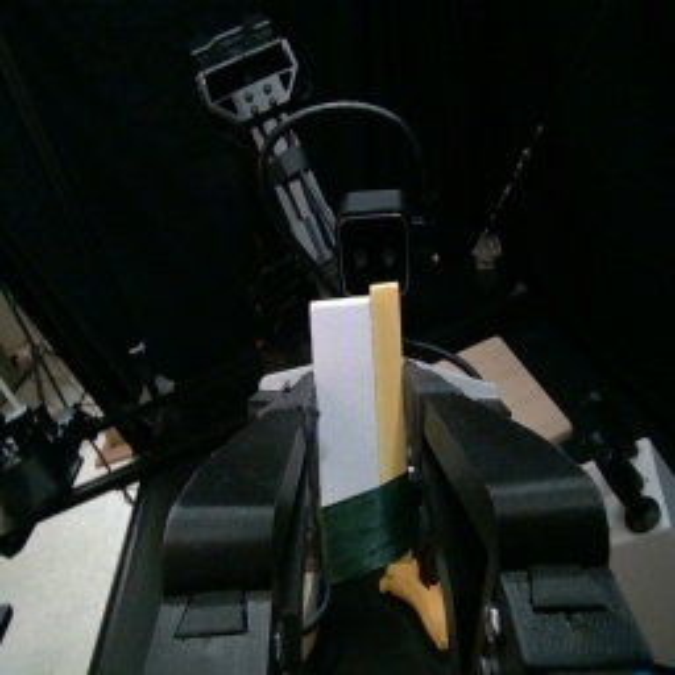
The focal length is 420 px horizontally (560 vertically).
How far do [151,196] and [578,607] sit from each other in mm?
850

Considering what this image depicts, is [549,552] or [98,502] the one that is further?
[98,502]

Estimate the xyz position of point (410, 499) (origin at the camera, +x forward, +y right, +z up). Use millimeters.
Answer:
(129, 22, -38)

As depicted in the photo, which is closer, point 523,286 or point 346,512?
point 346,512

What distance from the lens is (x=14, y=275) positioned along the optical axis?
735 millimetres

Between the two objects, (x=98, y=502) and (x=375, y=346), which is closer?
(x=375, y=346)

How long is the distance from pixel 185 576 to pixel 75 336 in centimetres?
88.5

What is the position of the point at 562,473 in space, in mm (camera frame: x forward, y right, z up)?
(78, 42, -20)

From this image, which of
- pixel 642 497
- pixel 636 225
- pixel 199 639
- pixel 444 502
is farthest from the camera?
pixel 636 225

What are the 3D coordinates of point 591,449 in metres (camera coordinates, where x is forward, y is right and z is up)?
(0.313, 0.192, -0.065)

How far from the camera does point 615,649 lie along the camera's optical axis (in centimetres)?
6.4

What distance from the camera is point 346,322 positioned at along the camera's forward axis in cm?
13.0

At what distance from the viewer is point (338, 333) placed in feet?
0.425

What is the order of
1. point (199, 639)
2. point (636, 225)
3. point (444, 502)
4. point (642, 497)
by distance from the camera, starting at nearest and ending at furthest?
1. point (199, 639)
2. point (444, 502)
3. point (642, 497)
4. point (636, 225)

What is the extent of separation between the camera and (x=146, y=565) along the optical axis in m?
0.622

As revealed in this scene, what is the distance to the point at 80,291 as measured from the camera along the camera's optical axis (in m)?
0.799

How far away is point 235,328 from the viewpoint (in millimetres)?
905

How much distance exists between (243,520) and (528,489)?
52 mm

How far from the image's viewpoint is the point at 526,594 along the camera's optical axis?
70 mm

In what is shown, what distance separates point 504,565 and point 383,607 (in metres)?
0.448

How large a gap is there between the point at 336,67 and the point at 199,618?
0.753 meters

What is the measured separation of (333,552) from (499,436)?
59 millimetres

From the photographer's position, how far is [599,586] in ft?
0.231
